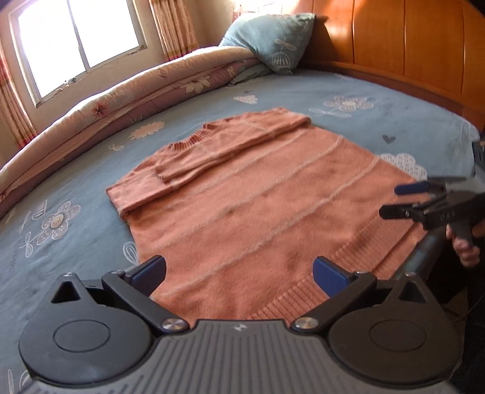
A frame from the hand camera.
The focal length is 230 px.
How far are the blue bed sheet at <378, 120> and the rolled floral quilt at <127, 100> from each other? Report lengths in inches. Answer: 38.0
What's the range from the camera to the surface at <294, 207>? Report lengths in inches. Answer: 13.2
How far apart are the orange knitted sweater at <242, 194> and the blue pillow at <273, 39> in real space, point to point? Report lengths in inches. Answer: 38.6
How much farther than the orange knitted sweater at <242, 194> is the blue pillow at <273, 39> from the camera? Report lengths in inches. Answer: 20.7
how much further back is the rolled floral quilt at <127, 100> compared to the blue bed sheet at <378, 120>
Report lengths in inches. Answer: 13.1
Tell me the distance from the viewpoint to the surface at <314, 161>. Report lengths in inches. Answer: 16.1
